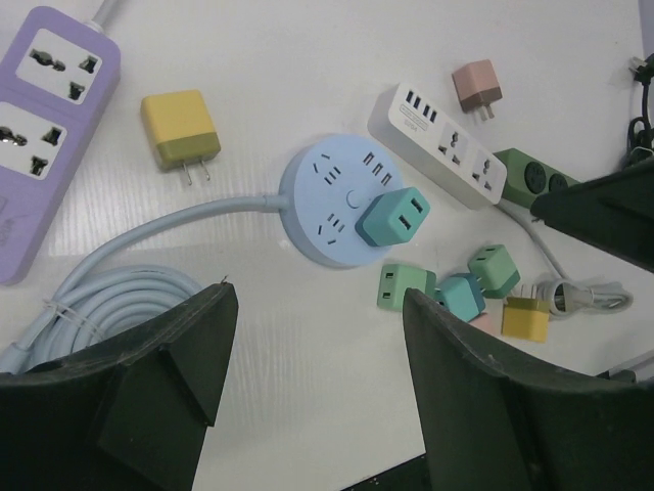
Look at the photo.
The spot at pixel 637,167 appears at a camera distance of 20.8 cm.
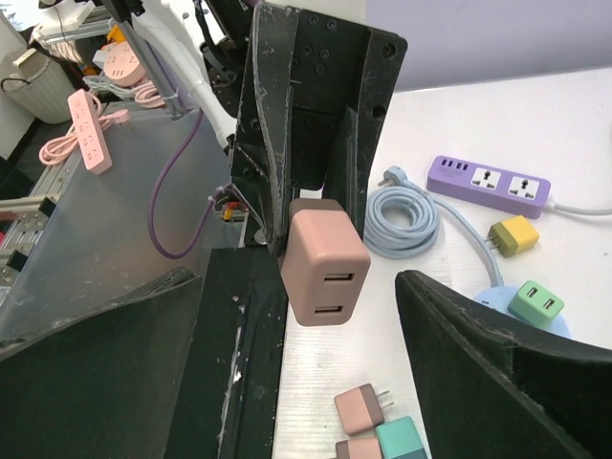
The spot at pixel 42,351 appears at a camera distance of 6.3 cm.
